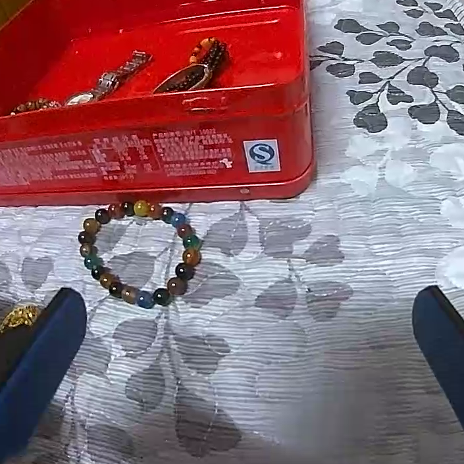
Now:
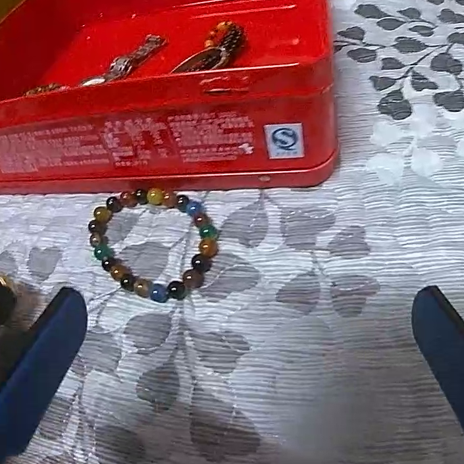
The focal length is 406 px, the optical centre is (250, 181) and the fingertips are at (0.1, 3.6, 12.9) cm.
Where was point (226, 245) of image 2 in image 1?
[208, 254]
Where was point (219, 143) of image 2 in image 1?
[200, 158]
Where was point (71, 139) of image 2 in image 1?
[61, 154]
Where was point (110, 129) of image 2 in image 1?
[98, 145]
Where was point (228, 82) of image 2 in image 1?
[207, 101]
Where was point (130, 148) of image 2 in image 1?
[117, 163]
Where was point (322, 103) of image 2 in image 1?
[297, 120]
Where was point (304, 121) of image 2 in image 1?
[280, 137]
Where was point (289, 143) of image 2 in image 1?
[266, 157]
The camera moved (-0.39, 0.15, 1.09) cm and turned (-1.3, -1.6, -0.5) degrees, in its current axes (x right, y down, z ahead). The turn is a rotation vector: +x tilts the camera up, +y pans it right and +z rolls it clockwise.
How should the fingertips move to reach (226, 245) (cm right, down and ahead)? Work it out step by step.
Match in image 1: (208, 254)
Lens distortion: small
Corrected for the turn = (208, 254) rotated by (1.3, 1.6, 0.5) degrees = (219, 244)
Disparity in x = 219 - 226 = -7 px, too small to triangulate
Estimated depth ≈ 17.8 cm
Right of the camera = (x - centre x) · depth / focal length = (226 - 250) · 17.8 / 406 = -1.1 cm
Down from the camera = (y - centre y) · depth / focal length = (245 - 181) · 17.8 / 406 = 2.8 cm
From the fingertips = (right, down, depth) - fingertips = (-1.1, 2.8, 17.8) - (0.1, 3.6, 12.9) = (-1.2, -0.8, 4.9) cm
Between the fingers? no
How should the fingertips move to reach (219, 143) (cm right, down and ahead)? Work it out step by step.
Match in image 1: (200, 158)
Lens distortion: small
Corrected for the turn = (200, 158) rotated by (1.3, 1.6, 0.5) degrees = (212, 148)
Disparity in x = 212 - 219 = -7 px, too small to triangulate
Estimated depth ≈ 17.5 cm
Right of the camera = (x - centre x) · depth / focal length = (219 - 250) · 17.5 / 406 = -1.3 cm
Down from the camera = (y - centre y) · depth / focal length = (143 - 181) · 17.5 / 406 = -1.6 cm
From the fingertips = (right, down, depth) - fingertips = (-1.3, -1.6, 17.5) - (0.1, 3.6, 12.9) = (-1.4, -5.2, 4.6) cm
Between the fingers? no
